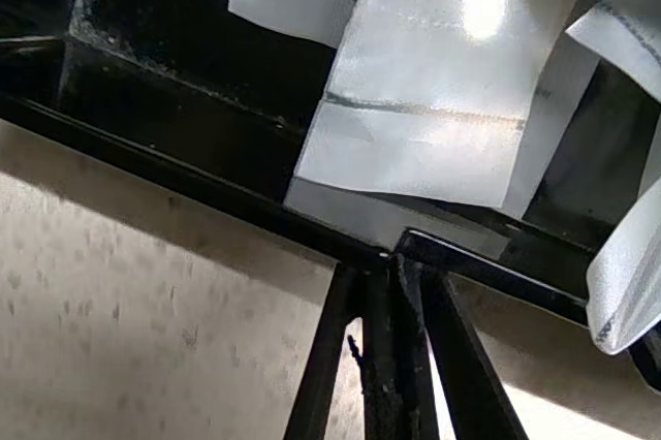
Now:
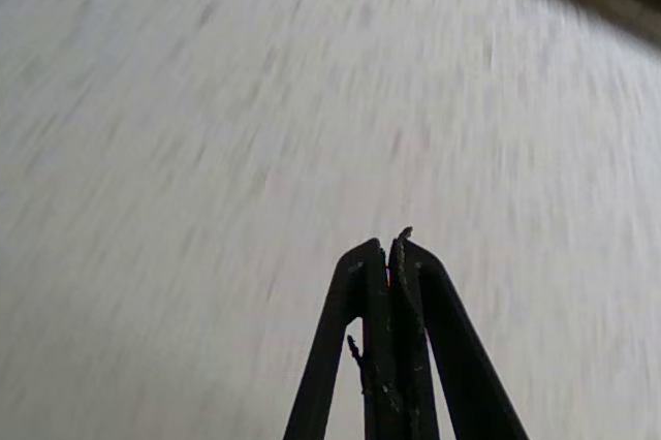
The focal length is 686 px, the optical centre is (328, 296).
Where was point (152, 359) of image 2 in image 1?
[136, 415]
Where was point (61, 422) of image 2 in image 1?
out of view
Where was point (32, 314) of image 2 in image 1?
out of view
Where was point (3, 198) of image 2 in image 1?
out of view
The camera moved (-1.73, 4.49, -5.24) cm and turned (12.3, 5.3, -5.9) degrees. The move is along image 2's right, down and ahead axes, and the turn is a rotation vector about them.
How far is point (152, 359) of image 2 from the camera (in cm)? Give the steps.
Match in image 1: (136, 415)
Lens distortion: small
Without the rotation = (136, 415) rotated by (-12.3, -5.3, 5.9) degrees = (31, 555)
Parallax in y = 555 - 359 = 196 px
Pixels from centre = 555 - 296 = 259 px
Depth = (focal length * move down - pixels from centre * move ahead) / parallax = (686 * 4.49 - 259 * (-5.24)) / 196 = (3080.14 - (-1357.16)) / 196 = 4437.3 / 196 = 22.6 cm
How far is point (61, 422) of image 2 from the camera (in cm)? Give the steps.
Match in image 1: out of view, so can't triangulate
Estimated depth: about 23.5 cm
